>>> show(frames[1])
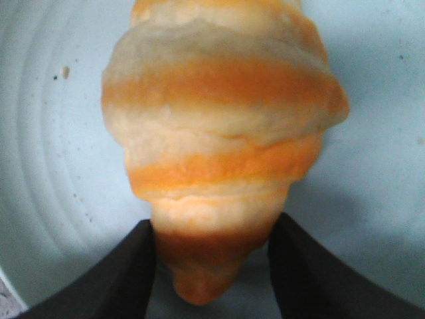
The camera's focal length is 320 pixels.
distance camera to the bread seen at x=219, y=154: 8 cm.
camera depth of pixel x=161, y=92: 8 cm.
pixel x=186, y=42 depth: 9 cm.
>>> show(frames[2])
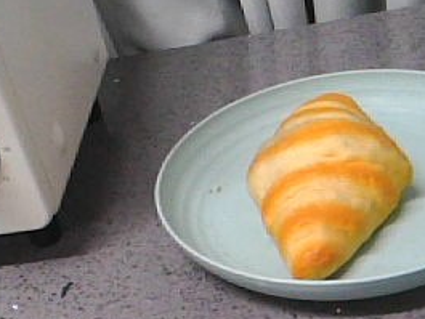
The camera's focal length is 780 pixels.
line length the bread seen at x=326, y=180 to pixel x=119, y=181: 16 cm.
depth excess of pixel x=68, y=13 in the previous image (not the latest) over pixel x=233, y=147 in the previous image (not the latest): 6 cm.
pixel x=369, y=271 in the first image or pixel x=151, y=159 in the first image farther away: Pixel x=369, y=271 in the first image.
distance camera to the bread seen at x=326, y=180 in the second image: 37 cm.
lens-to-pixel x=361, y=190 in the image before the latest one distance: 13 cm.
